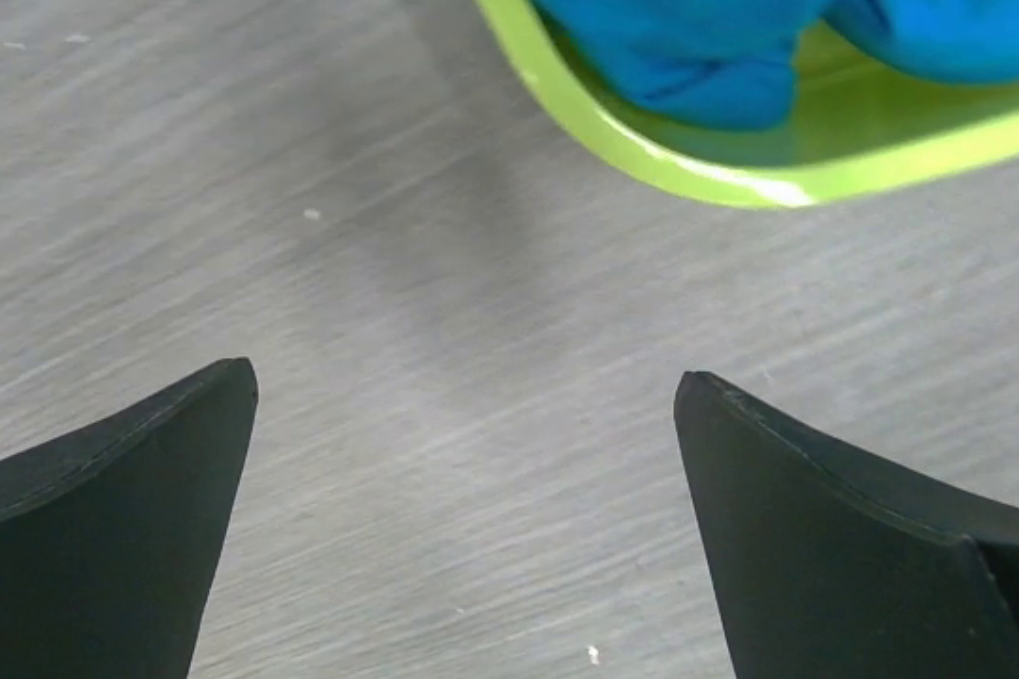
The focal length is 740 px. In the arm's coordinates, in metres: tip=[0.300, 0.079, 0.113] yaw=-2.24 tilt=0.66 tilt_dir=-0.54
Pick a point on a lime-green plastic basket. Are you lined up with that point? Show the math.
Lime-green plastic basket: pixel (868, 131)
Where the gripper would land if it went straight down: (494, 290)
Gap right in the image ≈ 0.089 m
Gap up in the image ≈ 0.053 m
Image right, in the arm's axes = (cos(yaw), sin(yaw)) = (cos(-2.24), sin(-2.24)) = (-0.620, -0.784)
Image up, in the arm's axes = (-sin(yaw), cos(yaw)) = (0.784, -0.620)
Move = gap right × image right + gap up × image up = 0.089 × (-0.620, -0.784) + 0.053 × (0.784, -0.620) = (-0.014, -0.103) m
Target = tip + move = (0.300, 0.079) + (-0.014, -0.103) = (0.286, -0.024) m
Length of the move = √((-0.014)² + (-0.103)²) = 0.104 m
Lined up (within 0.02 m)? 0.104 ≥ 0.02, so no
